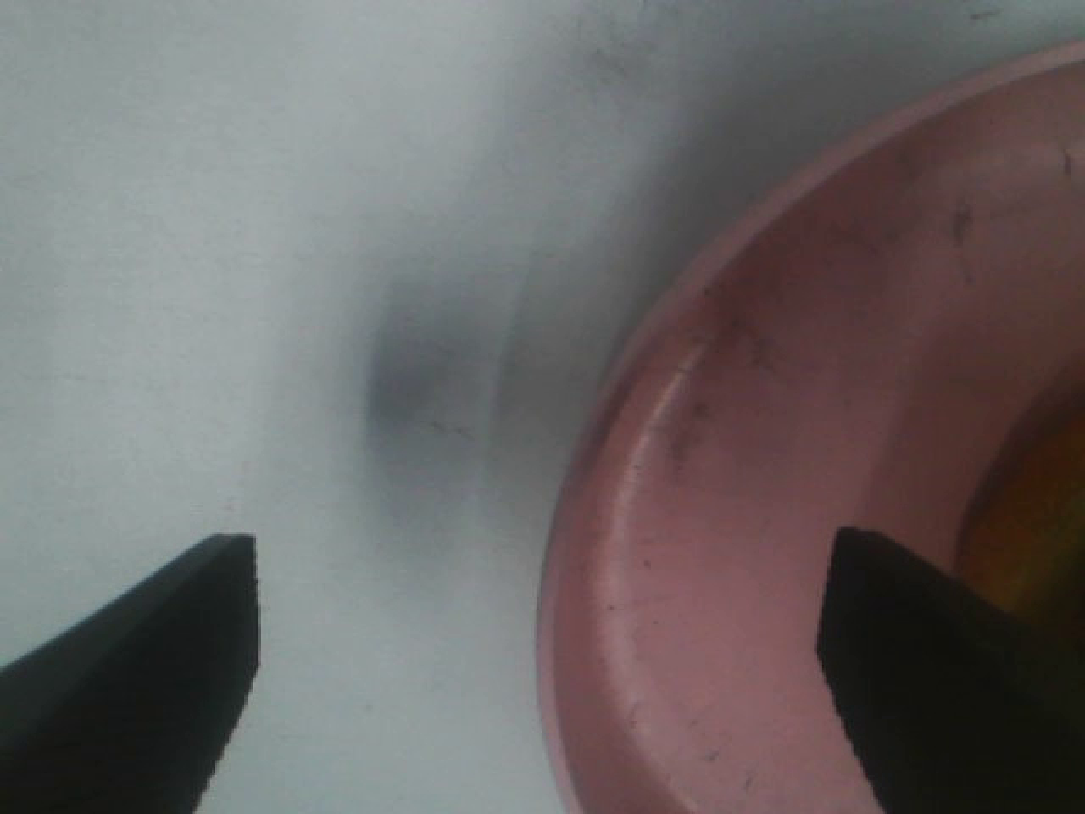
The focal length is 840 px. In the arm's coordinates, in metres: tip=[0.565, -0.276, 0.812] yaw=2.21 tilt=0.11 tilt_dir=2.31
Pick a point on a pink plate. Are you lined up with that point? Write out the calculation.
Pink plate: at (838, 372)
Going straight down, the gripper lands at: (508, 436)
Error right in the picture: about 0.064 m
Error up in the picture: about 0.014 m
Picture right, in the arm's axes = (cos(yaw), sin(yaw)) = (cos(2.21), sin(2.21)) = (-0.597, 0.803)
Picture up, in the arm's axes = (-sin(yaw), cos(yaw)) = (-0.803, -0.597)
Move = error right * picture right + error up * picture up = 0.064 * (-0.597, 0.803) + 0.014 * (-0.803, -0.597) = (-0.049, 0.043) m
Goal = tip + move = (0.565, -0.276) + (-0.049, 0.043) = (0.516, -0.233) m
Length of the move = sqrt((-0.049)^2 + 0.043^2) = 0.065 m
Lined up (within 0.02 m)? 0.065 >= 0.02, so no
